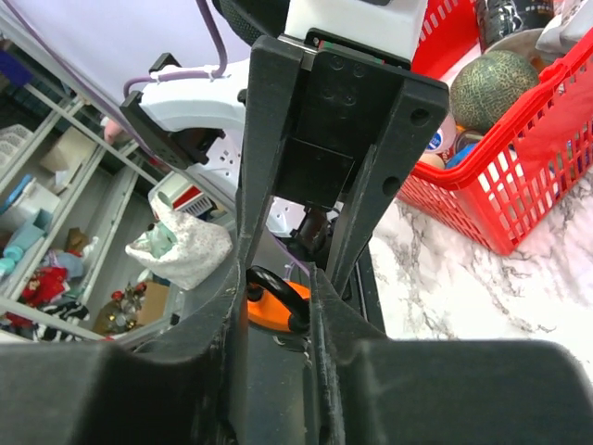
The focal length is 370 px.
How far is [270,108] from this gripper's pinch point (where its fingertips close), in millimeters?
72

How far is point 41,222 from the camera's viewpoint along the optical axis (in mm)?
1997

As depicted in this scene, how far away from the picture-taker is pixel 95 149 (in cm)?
254.8

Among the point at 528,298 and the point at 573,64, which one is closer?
the point at 573,64

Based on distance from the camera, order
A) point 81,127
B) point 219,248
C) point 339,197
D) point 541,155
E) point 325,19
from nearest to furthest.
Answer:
point 325,19 < point 339,197 < point 541,155 < point 219,248 < point 81,127

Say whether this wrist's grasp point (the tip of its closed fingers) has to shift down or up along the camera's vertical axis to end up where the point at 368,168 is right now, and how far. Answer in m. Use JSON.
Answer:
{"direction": "up", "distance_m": 0.046}

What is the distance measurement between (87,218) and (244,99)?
8.684ft

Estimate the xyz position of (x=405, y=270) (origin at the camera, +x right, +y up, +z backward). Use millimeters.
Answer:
(179, -77, -612)

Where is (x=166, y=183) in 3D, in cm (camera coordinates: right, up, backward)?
(-83.0, 25.9, -227.2)

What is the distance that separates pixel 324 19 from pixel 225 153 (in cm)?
38.2

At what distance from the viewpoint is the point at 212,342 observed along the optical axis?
7.4cm

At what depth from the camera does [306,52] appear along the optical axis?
0.156m

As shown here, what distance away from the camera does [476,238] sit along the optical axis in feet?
1.717

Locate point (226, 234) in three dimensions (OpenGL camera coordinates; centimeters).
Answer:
(-19.2, -2.6, -96.8)

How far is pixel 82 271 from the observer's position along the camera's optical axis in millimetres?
2097

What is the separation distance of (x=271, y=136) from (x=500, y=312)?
1.494 feet

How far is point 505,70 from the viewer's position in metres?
0.502

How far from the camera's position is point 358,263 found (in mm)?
684

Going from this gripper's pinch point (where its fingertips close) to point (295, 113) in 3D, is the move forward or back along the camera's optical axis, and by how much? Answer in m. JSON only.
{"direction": "forward", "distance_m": 0.030}

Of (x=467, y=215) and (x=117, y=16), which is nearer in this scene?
(x=467, y=215)

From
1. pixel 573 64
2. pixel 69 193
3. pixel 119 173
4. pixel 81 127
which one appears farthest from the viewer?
pixel 119 173

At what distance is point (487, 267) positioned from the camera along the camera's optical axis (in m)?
0.528

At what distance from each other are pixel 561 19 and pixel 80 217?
275.4 centimetres

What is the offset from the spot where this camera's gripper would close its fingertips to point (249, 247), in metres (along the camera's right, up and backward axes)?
(-0.017, 0.009, -0.024)

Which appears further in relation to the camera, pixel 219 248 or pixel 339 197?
pixel 219 248

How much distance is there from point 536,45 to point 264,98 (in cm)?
53.8

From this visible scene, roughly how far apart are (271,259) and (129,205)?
7.261 feet
